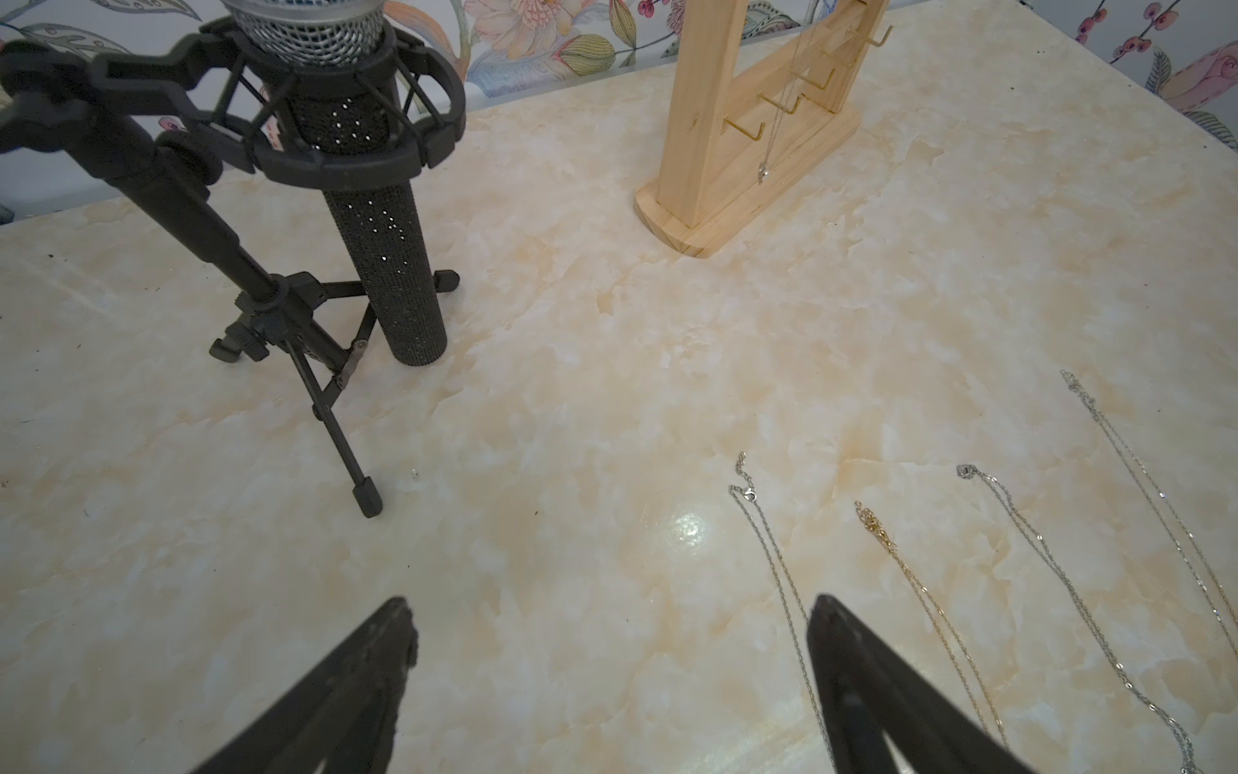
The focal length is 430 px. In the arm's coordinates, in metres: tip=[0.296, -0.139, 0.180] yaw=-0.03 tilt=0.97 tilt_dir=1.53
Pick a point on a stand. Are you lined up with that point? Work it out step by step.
Stand: at (697, 120)
Spot straight below the gripper: (611, 626)
Gap right in the picture ~ 0.058 m
Gap up in the picture ~ 0.274 m
Picture right, in the arm's axes = (cos(yaw), sin(yaw)) = (cos(-0.03), sin(-0.03)) = (1.000, -0.030)
Picture up, in the arm's axes = (-sin(yaw), cos(yaw)) = (0.030, 1.000)
Move = gap right * picture right + gap up * picture up = 0.058 * (1.000, -0.030) + 0.274 * (0.030, 1.000) = (0.066, 0.272) m
Goal = tip + move = (0.296, -0.139) + (0.066, 0.272) = (0.362, 0.133) m
Length of the move = sqrt(0.066**2 + 0.272**2) = 0.280 m
Lined up (within 0.02 m)? 0.280 >= 0.02, so no
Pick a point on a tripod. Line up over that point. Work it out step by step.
Tripod: at (265, 295)
Spot straight below the gripper: (611, 626)
Gap right in the picture ~ -0.176 m
Gap up in the picture ~ 0.140 m
Picture right, in the arm's axes = (cos(yaw), sin(yaw)) = (cos(-0.03), sin(-0.03)) = (1.000, -0.030)
Picture up, in the arm's axes = (-sin(yaw), cos(yaw)) = (0.030, 1.000)
Move = gap right * picture right + gap up * picture up = -0.176 * (1.000, -0.030) + 0.140 * (0.030, 1.000) = (-0.172, 0.145) m
Goal = tip + move = (0.296, -0.139) + (-0.172, 0.145) = (0.124, 0.006) m
Length of the move = sqrt((-0.172)**2 + 0.145**2) = 0.225 m
Already lined up (within 0.02 m)? 0.225 >= 0.02, so no
